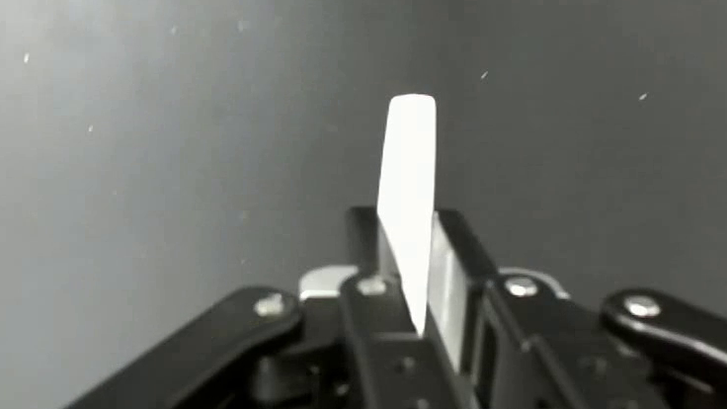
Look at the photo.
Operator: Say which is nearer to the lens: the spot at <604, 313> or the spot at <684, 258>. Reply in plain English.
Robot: The nearer one is the spot at <604, 313>.
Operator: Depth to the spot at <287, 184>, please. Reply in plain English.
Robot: 299 mm.
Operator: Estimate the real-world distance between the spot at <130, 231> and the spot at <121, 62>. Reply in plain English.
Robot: It comes to 70 mm.
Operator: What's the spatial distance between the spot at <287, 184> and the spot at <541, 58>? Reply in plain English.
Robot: It comes to 120 mm.
